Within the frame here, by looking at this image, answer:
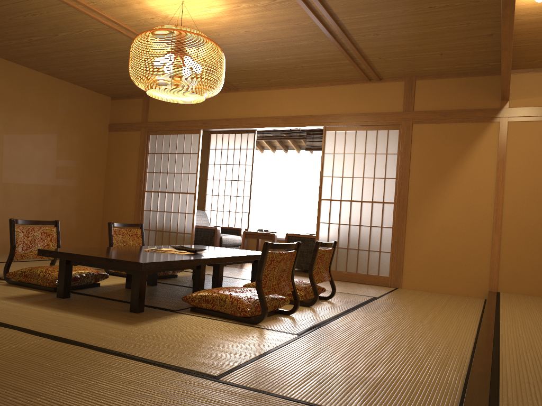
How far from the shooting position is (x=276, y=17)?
4.19 m

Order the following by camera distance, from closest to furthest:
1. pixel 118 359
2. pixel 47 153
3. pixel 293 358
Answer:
pixel 118 359 < pixel 293 358 < pixel 47 153

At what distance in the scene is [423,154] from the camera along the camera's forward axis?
5450 millimetres

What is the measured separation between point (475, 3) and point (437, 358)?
109 inches

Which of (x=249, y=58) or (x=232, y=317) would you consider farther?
(x=249, y=58)

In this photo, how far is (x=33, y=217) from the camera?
650 cm

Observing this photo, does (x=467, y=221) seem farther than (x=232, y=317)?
Yes

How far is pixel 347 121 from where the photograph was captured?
231 inches

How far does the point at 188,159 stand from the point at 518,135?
713cm

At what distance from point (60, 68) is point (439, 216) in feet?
17.0

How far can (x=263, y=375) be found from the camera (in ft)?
6.80

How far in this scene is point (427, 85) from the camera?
5.47 metres

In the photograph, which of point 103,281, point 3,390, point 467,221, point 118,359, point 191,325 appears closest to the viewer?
point 3,390

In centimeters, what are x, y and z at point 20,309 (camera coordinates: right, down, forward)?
(-161, 62, 301)

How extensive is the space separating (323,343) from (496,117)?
3.71m

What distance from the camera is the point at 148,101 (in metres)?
7.29

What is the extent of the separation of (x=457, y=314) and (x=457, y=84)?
272cm

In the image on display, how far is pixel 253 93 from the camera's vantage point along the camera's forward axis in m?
6.49

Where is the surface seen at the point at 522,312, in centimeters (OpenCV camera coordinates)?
(203, 81, 378)

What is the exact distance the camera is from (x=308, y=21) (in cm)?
422

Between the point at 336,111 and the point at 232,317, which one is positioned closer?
the point at 232,317

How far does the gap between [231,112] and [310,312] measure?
383 cm

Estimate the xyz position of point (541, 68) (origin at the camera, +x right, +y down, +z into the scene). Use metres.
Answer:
(2.85, -1.52, 4.96)
